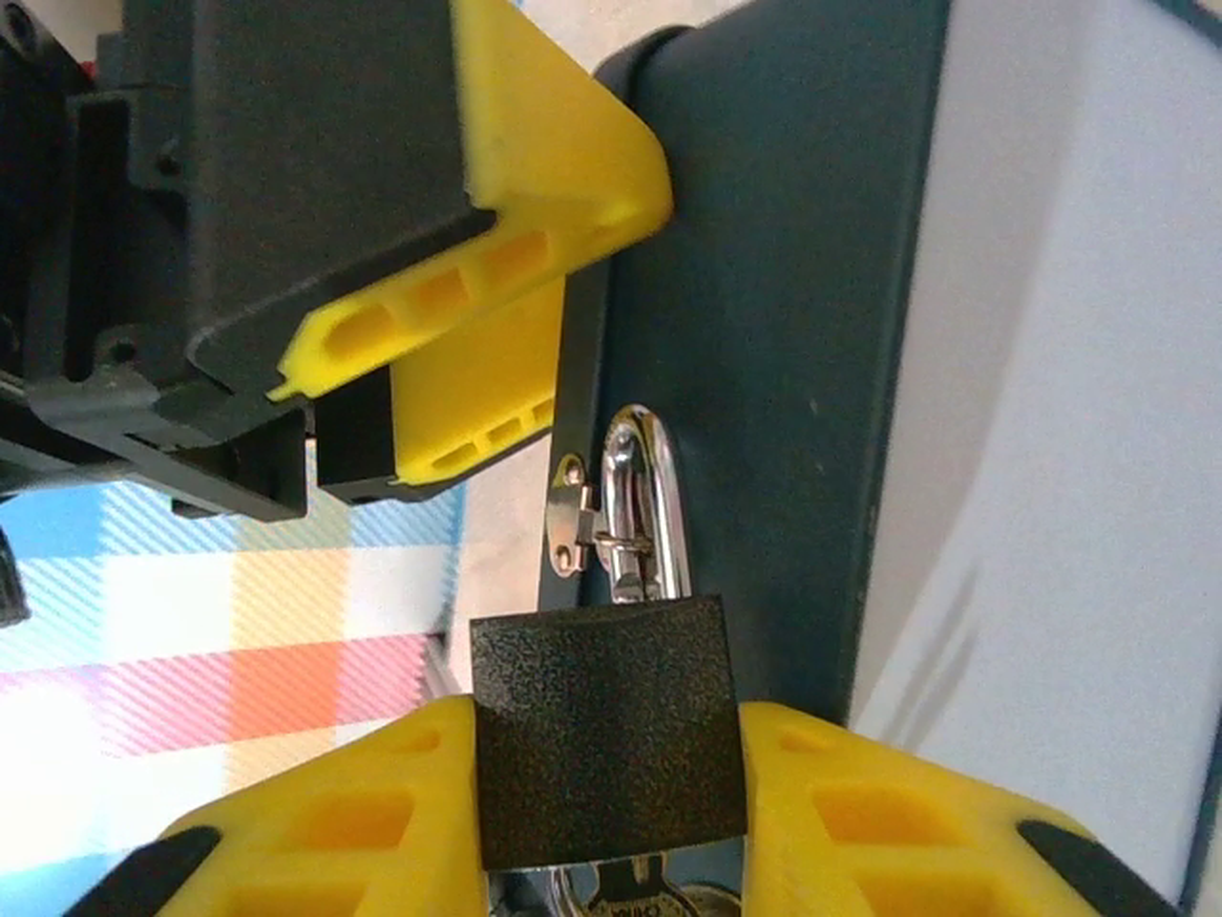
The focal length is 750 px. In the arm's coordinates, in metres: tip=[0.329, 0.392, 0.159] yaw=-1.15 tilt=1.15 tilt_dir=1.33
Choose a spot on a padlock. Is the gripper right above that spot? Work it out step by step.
Padlock: pixel (602, 734)
Going straight down, the gripper lands at: (614, 744)
Gap right in the image ≈ 0.007 m
Gap up in the image ≈ 0.003 m
Image right, in the arm's axes = (cos(yaw), sin(yaw)) = (cos(-1.15), sin(-1.15)) = (0.408, -0.913)
Image up, in the arm's axes = (-sin(yaw), cos(yaw)) = (0.913, 0.408)
Move = gap right · image right + gap up · image up = 0.007 · (0.408, -0.913) + 0.003 · (0.913, 0.408) = (0.006, -0.005) m
New position = tip + move = (0.329, 0.392) + (0.006, -0.005) = (0.335, 0.387) m
Length of the move = √(0.006² + (-0.005)²) = 0.008 m
Lined up (within 0.02 m)? 0.008 < 0.02, so yes
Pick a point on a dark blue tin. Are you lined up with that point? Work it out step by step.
Dark blue tin: pixel (783, 344)
Going straight down, the gripper lands at: (614, 744)
Gap right in the image ≈ 0.014 m
Gap up in the image ≈ 0.050 m
Image right, in the arm's axes = (cos(yaw), sin(yaw)) = (cos(-1.15), sin(-1.15)) = (0.408, -0.913)
Image up, in the arm's axes = (-sin(yaw), cos(yaw)) = (0.913, 0.408)
Move = gap right · image right + gap up · image up = 0.014 · (0.408, -0.913) + 0.050 · (0.913, 0.408) = (0.051, 0.008) m
New position = tip + move = (0.329, 0.392) + (0.051, 0.008) = (0.380, 0.400) m
Length of the move = √(0.051² + 0.008²) = 0.052 m
Lined up (within 0.02 m)? 0.052 ≥ 0.02, so no
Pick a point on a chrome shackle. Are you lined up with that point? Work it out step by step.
Chrome shackle: pixel (659, 501)
Going straight down, the gripper lands at: (614, 744)
Gap right in the image ≈ -0.006 m, after correcting for the viewing angle (in raw pixels, the point is right of the landing spot)
Gap up in the image ≈ 0.031 m
Image right, in the arm's axes = (cos(yaw), sin(yaw)) = (cos(-1.15), sin(-1.15)) = (0.408, -0.913)
Image up, in the arm's axes = (-sin(yaw), cos(yaw)) = (0.913, 0.408)
Move = gap right · image right + gap up · image up = -0.006 · (0.408, -0.913) + 0.031 · (0.913, 0.408) = (0.026, 0.018) m
New position = tip + move = (0.329, 0.392) + (0.026, 0.018) = (0.355, 0.410) m
Length of the move = √(0.026² + 0.018²) = 0.032 m
Lined up (within 0.02 m)? 0.032 ≥ 0.02, so no
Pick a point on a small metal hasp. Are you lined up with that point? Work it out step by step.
Small metal hasp: pixel (569, 518)
Going straight down, the gripper lands at: (614, 744)
Gap right in the image ≈ -0.026 m
Gap up in the image ≈ 0.029 m
Image right, in the arm's axes = (cos(yaw), sin(yaw)) = (cos(-1.15), sin(-1.15)) = (0.408, -0.913)
Image up, in the arm's axes = (-sin(yaw), cos(yaw)) = (0.913, 0.408)
Move = gap right · image right + gap up · image up = -0.026 · (0.408, -0.913) + 0.029 · (0.913, 0.408) = (0.016, 0.036) m
New position = tip + move = (0.329, 0.392) + (0.016, 0.036) = (0.345, 0.428) m
Length of the move = √(0.016² + 0.036²) = 0.039 m
Lined up (within 0.02 m)? 0.039 ≥ 0.02, so no
